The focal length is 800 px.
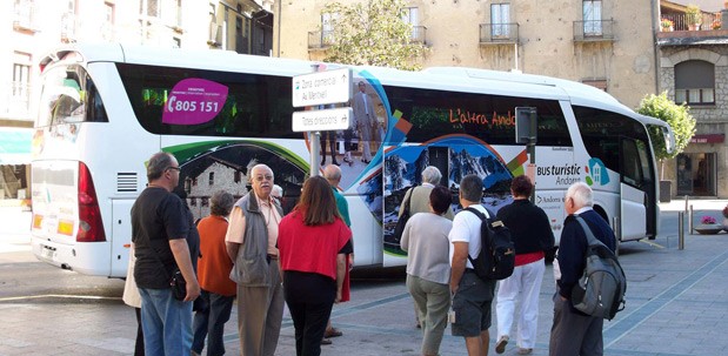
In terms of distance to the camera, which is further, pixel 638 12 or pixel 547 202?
pixel 638 12

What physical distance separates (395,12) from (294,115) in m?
28.2

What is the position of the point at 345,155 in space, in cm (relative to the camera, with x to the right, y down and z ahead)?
(-30, -35, 1254)

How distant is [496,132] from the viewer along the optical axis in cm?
1446

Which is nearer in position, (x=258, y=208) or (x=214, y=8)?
(x=258, y=208)

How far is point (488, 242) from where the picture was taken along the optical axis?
6292 mm

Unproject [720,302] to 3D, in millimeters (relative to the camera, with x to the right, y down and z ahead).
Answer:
(4672, 1634, 10456)

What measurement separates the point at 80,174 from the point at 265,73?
3.08 metres

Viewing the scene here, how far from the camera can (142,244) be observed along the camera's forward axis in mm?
5489

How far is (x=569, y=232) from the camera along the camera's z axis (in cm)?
568

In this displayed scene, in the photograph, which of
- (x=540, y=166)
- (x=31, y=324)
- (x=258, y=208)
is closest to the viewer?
(x=258, y=208)

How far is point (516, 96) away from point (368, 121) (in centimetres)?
363

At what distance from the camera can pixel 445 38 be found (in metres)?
44.7

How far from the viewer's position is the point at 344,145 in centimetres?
1256

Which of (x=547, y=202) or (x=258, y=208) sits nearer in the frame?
(x=258, y=208)

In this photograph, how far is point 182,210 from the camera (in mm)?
5423

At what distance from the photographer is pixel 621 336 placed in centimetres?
832

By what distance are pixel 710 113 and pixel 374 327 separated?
3941cm

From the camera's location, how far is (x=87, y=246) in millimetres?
10252

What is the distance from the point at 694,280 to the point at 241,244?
350 inches

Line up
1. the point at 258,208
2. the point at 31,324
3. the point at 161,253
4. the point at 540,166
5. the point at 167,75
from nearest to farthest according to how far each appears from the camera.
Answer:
1. the point at 161,253
2. the point at 258,208
3. the point at 31,324
4. the point at 167,75
5. the point at 540,166

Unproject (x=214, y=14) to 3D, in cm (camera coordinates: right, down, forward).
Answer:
(-874, -957, 4673)

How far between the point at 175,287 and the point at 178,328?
35 cm
